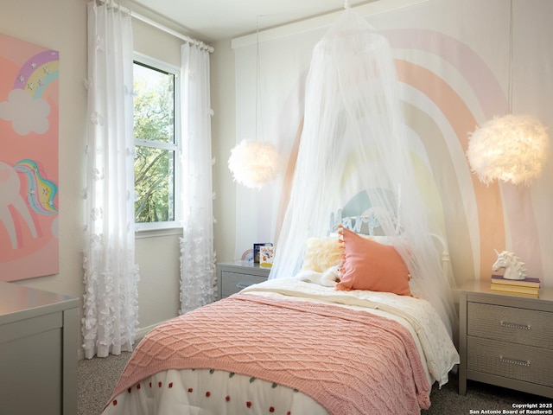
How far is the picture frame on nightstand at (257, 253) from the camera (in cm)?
395.7
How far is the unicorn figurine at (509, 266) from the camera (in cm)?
271.1
